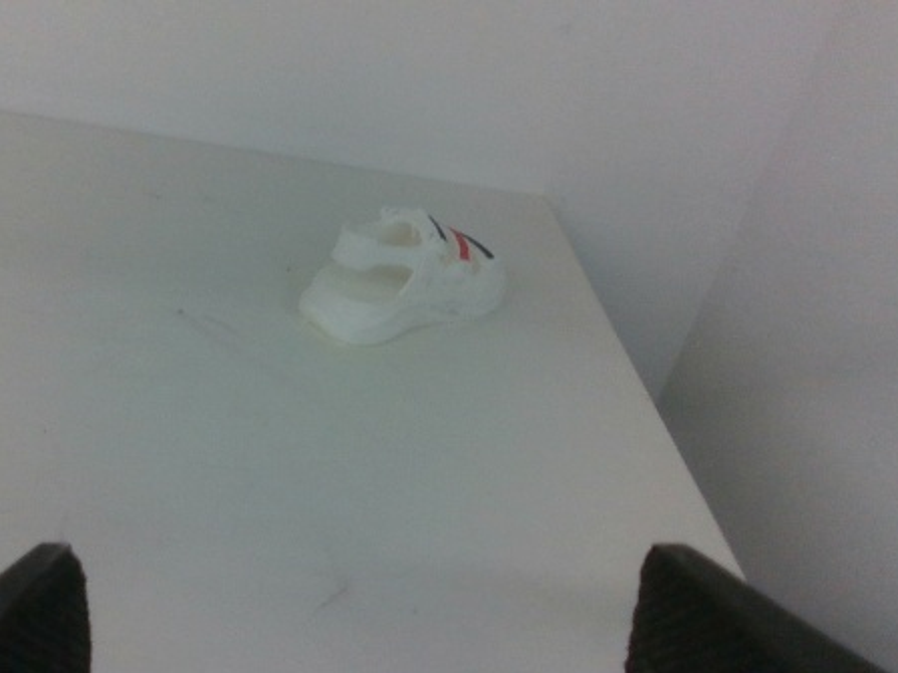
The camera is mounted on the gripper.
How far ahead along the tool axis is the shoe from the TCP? 14.3 in.
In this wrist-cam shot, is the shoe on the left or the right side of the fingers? Right, judging by the image.
